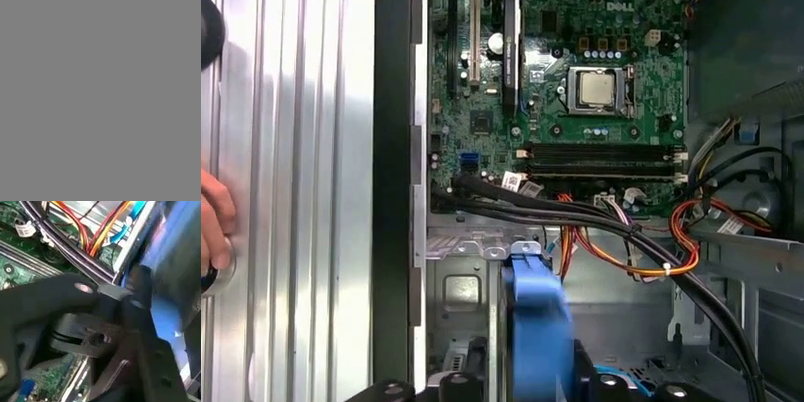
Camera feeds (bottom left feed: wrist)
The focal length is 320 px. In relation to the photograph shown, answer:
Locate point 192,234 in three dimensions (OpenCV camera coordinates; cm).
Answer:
(5.7, -4.2, 19.5)

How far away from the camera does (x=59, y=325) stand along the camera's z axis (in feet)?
0.335

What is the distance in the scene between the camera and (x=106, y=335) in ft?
0.365

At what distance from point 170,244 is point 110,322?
0.105 metres

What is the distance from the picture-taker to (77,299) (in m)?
0.105

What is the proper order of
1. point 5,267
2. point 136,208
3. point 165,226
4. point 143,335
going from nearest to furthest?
1. point 143,335
2. point 165,226
3. point 136,208
4. point 5,267

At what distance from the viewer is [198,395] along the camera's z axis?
0.119m

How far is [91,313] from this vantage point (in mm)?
111

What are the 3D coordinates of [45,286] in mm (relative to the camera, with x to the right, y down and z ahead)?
(-17, -4, 104)

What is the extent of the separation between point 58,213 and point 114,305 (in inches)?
10.27

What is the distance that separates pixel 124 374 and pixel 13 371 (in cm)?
3.4

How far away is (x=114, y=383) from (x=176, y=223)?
13.0 centimetres

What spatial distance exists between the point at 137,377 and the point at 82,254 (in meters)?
0.218

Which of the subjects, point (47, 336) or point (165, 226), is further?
point (165, 226)

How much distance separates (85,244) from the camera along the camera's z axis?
11.58 inches

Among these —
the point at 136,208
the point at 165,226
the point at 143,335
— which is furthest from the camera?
the point at 136,208

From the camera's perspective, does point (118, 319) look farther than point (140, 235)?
No

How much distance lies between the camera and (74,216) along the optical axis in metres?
0.275

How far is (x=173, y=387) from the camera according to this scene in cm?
7.9

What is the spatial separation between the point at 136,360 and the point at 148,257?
12.7cm

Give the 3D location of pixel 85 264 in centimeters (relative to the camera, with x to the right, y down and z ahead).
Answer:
(-1.2, -3.2, 29.0)

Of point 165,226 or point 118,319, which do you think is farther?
point 165,226

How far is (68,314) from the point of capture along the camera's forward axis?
0.334ft
